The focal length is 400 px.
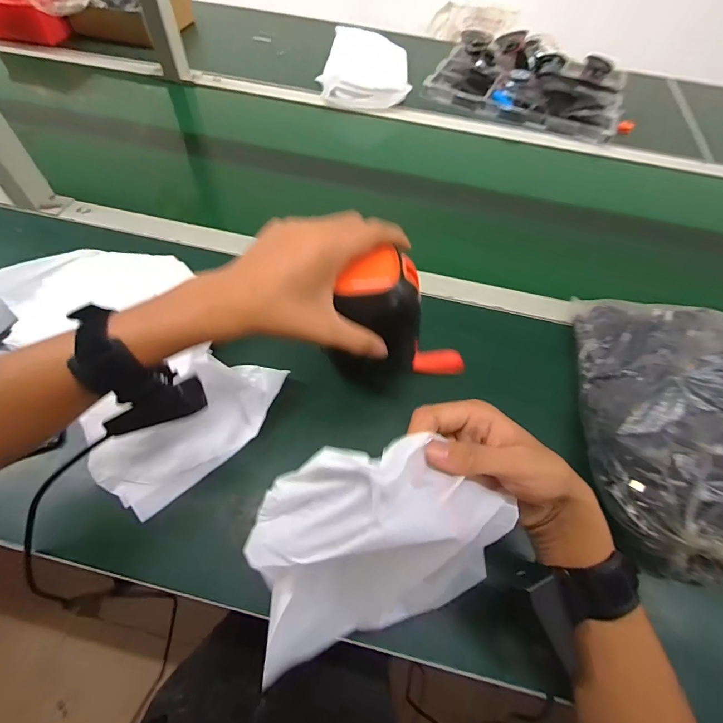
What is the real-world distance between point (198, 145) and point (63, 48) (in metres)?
0.405

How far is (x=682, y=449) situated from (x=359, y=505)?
0.296 m

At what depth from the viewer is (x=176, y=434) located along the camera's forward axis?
41.0 cm

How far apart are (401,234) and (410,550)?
0.765 feet

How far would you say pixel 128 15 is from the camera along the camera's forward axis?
0.906 meters

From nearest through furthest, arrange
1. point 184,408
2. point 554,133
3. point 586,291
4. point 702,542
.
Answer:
point 184,408 < point 702,542 < point 586,291 < point 554,133

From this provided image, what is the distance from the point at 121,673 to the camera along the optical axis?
98.0 centimetres

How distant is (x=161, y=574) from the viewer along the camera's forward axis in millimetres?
416

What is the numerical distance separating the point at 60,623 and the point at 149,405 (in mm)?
1083

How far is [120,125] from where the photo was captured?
42.97 inches

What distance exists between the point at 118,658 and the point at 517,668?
1.085m

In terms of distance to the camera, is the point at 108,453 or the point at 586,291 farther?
the point at 586,291

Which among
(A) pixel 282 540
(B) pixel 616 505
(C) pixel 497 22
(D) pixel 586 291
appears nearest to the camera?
(A) pixel 282 540

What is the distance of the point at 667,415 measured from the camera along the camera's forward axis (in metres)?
0.366

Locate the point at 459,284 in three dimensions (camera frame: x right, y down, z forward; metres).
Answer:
(0.137, -0.107, 0.557)

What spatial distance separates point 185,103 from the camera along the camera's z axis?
861mm

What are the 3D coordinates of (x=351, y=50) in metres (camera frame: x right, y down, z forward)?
(-0.022, -0.712, 0.912)

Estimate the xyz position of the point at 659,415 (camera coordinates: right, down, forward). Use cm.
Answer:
(27.6, 5.0, 36.9)

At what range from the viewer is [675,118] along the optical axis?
0.921 metres

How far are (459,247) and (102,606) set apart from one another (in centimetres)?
123.2

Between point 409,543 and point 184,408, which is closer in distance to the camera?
point 409,543

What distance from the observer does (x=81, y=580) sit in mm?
406

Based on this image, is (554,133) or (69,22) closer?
(554,133)
